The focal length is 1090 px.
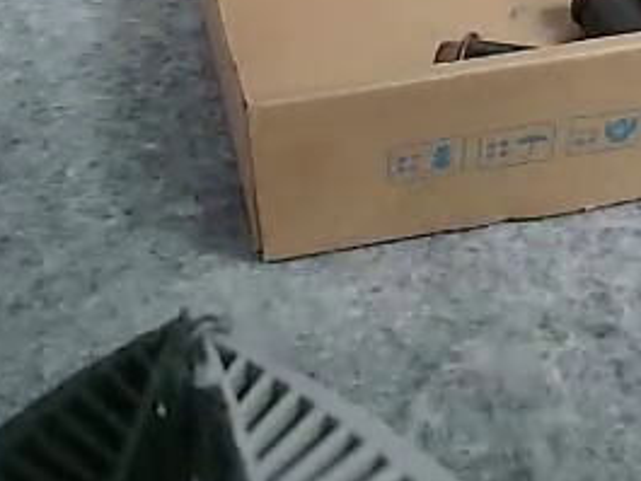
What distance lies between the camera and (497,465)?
23.3 centimetres

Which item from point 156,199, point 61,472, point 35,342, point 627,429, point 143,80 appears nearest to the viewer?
point 61,472

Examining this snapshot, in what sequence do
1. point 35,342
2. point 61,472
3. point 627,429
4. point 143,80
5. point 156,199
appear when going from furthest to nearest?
point 143,80 > point 156,199 > point 35,342 > point 627,429 > point 61,472

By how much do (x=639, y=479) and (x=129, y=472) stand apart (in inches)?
6.01

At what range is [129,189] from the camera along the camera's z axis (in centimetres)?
30.1

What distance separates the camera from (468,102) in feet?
0.828

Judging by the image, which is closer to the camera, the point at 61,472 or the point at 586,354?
the point at 61,472

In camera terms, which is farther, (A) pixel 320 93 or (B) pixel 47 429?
(A) pixel 320 93

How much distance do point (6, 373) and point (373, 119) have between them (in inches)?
4.13

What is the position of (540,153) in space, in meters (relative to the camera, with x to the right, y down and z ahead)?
(0.054, -0.021, 0.269)

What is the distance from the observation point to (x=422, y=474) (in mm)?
103

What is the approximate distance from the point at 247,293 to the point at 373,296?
1.22 inches

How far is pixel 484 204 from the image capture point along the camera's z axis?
277 millimetres

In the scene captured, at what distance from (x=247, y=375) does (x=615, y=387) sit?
0.145 m

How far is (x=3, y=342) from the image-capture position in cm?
26.2

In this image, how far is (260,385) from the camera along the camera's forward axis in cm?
11.8

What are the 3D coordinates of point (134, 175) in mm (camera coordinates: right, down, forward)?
(-53, -18, 306)

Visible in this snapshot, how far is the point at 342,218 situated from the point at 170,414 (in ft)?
0.512

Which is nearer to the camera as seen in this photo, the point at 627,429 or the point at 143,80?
the point at 627,429

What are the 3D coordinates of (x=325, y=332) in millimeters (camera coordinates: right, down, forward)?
(1, 22, 260)

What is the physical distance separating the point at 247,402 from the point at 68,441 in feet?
0.062

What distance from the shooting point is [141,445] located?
10.9 centimetres

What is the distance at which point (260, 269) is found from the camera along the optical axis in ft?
0.905
